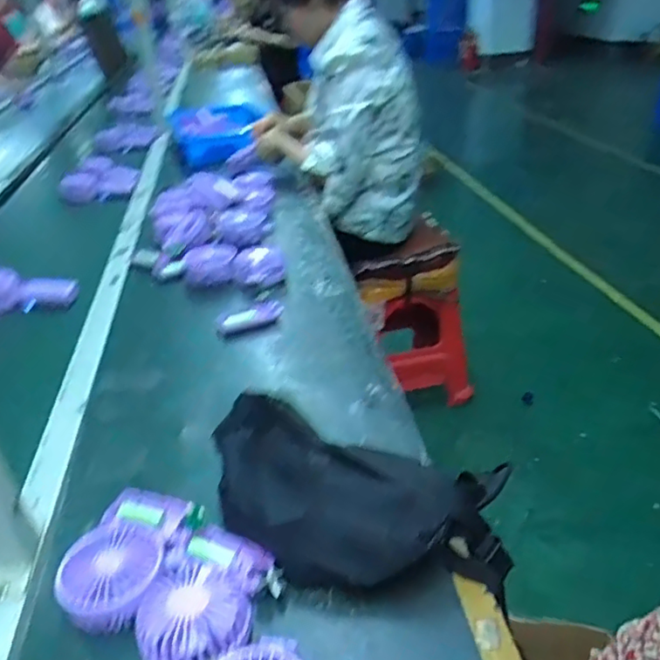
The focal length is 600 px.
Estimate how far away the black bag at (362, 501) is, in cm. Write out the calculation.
Edge pixels: (219, 479), (512, 565)
Real size ≈ 28.1 cm
Size in the image = sqrt((512 - 219)^2 + (565 - 479)^2) = 305 px
Depth = focal length * real size / size in the image = 600 * 28.1 / 305 = 55.3 cm
